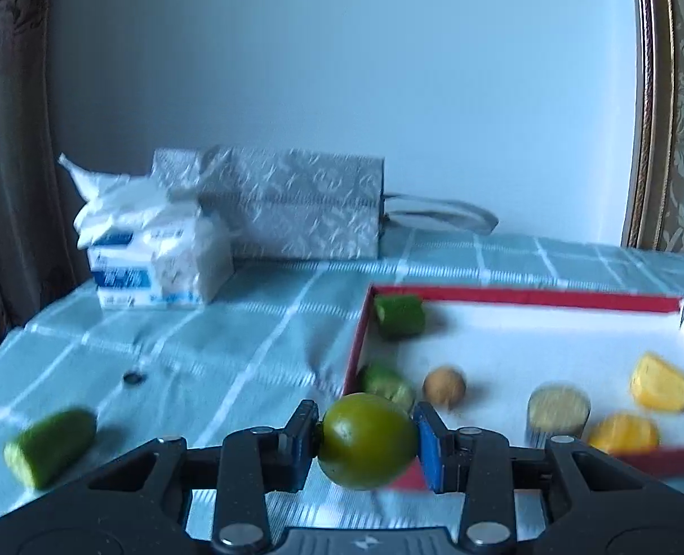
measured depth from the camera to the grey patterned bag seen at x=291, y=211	488 millimeters.
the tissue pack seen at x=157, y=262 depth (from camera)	373 millimeters.
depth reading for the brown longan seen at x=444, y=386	242 millimeters.
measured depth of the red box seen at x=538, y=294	337 millimeters.
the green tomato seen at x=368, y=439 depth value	120 millimeters.
